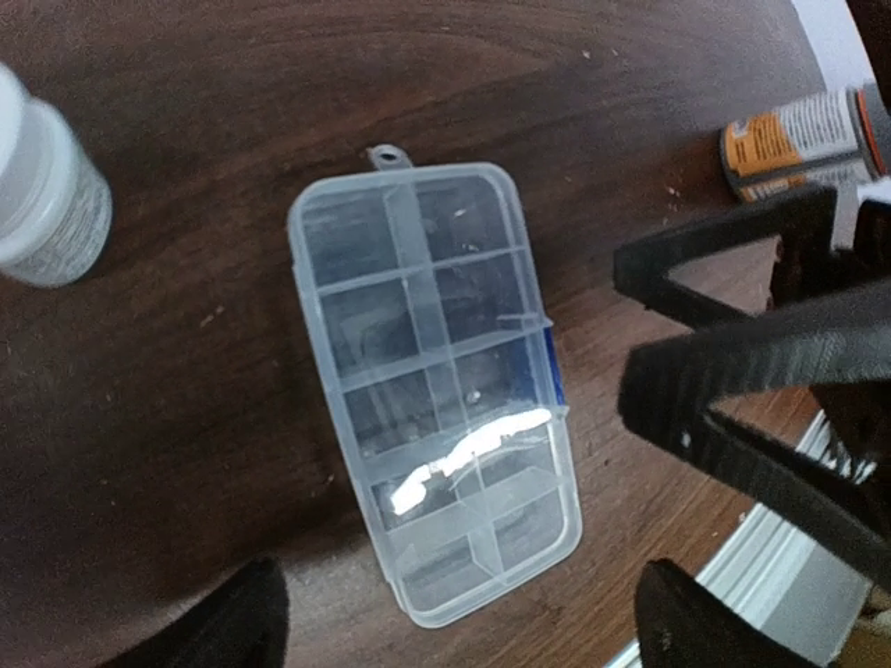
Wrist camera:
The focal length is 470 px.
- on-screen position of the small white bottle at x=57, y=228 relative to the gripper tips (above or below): above
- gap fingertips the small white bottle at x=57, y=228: 11cm
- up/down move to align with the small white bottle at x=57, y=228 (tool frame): 8cm up
